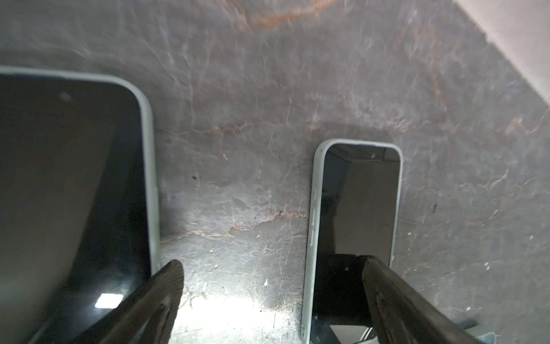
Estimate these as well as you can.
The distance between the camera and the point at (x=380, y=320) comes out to 9 cm.
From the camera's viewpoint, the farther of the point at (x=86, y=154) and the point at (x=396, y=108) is the point at (x=396, y=108).
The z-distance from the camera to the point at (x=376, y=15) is 15 cm.
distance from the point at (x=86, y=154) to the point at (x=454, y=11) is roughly 29 cm
